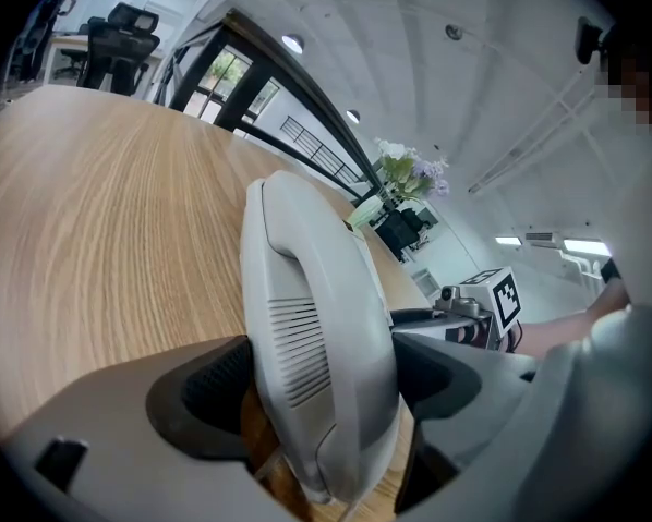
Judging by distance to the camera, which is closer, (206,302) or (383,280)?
(206,302)

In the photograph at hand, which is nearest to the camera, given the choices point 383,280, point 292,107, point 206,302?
point 206,302

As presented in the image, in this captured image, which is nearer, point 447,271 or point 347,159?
point 447,271

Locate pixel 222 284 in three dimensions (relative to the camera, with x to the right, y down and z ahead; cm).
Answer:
(-7.9, 1.9, 11.4)

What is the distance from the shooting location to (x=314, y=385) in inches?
2.88

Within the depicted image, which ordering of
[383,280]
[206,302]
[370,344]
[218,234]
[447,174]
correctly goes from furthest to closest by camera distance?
[447,174] > [383,280] > [218,234] > [206,302] > [370,344]

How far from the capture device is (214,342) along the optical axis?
0.07 meters

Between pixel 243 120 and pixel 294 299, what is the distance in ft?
1.88

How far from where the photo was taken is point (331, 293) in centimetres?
6.6

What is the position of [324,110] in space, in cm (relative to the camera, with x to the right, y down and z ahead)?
(-0.5, -54.7, 47.1)

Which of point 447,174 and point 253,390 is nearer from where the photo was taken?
point 253,390

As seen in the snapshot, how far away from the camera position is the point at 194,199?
0.444 ft

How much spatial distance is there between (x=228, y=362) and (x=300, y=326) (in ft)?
0.13

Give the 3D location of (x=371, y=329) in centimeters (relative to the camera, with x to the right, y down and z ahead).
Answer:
(1.9, 2.9, 6.6)

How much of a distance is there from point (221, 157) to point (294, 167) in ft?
1.12

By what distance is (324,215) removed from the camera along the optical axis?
8.7 centimetres

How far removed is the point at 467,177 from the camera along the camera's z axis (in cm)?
357.1

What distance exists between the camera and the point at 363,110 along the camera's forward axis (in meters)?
4.36

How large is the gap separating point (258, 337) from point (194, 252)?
0.09 m

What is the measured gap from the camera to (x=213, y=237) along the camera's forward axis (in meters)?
0.13

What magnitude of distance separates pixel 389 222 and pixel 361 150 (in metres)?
1.53

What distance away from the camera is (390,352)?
67mm

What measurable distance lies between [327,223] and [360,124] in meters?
6.58
